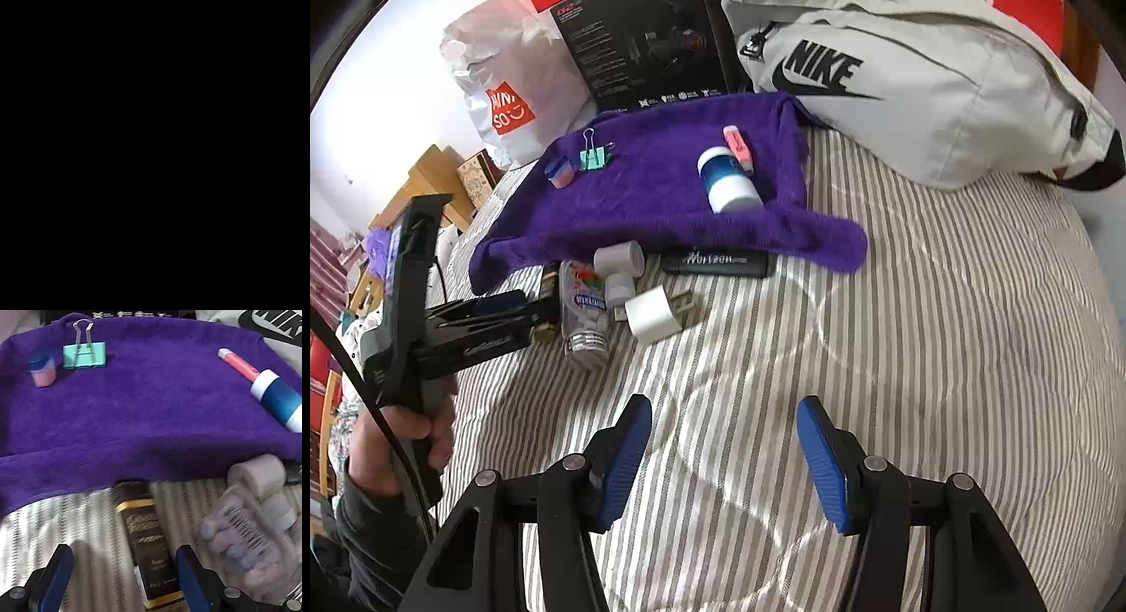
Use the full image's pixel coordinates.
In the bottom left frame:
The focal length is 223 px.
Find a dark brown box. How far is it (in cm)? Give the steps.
Pixel: (150, 549)
Endpoints: (129, 548), (166, 537)
Apparent span = √((166 - 129)² + (548 - 537)²) = 39 px
Real span ≈ 2.1 cm
Distance = focal length · real span / apparent span = 223 · 2.1 / 39 = 12.0 cm
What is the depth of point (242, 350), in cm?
22.1
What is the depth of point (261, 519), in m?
0.095
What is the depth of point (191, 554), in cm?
10.1
